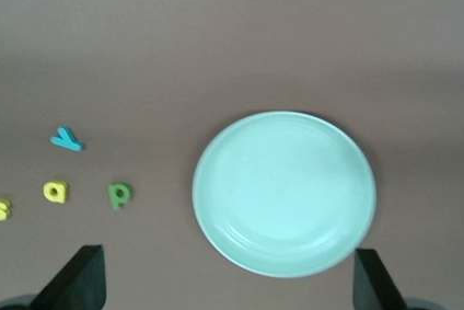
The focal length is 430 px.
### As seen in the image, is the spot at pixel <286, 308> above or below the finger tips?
Below.

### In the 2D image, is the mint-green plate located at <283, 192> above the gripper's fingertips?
Yes.

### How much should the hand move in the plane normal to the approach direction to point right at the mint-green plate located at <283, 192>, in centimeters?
Right 4 cm, down 8 cm.

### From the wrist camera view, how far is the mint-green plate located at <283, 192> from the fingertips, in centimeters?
33 cm.

